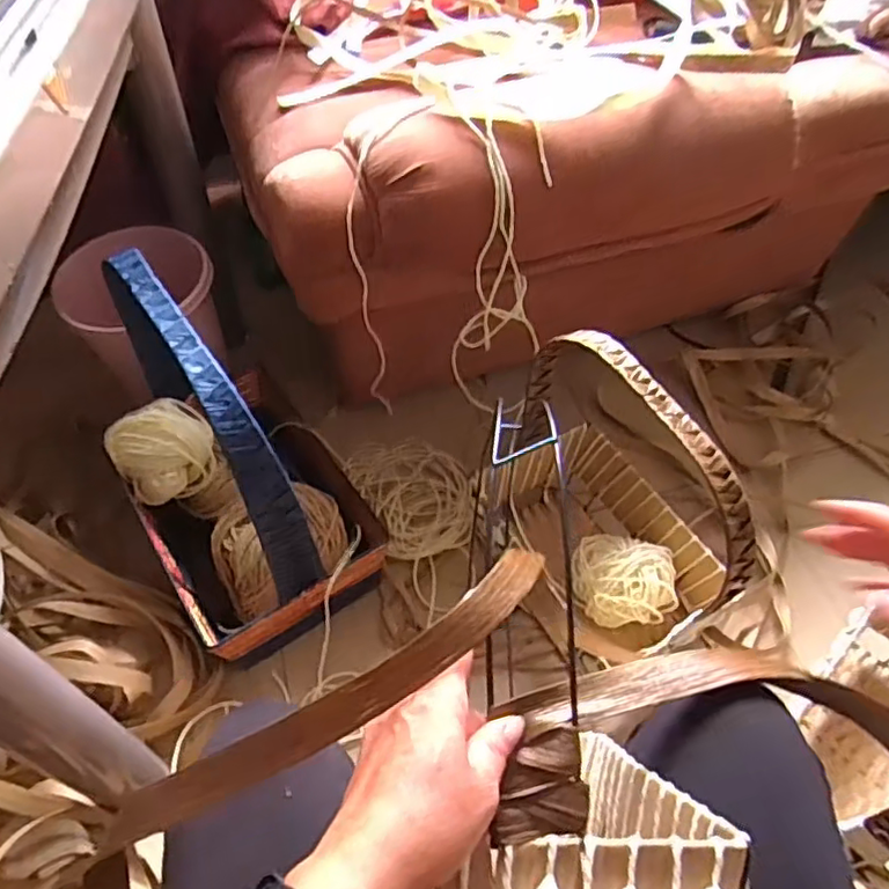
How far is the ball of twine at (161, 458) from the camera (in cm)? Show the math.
Opposite edges: (119, 475), (211, 428)
Physical size: about 15.2 cm
Apparent size = sqrt((211 - 119)^2 + (475 - 428)^2) = 103 px
Focal length: about 700 px
Distance = focal length * physical size / apparent size = 700 * 15.2 / 103 = 103.3 cm
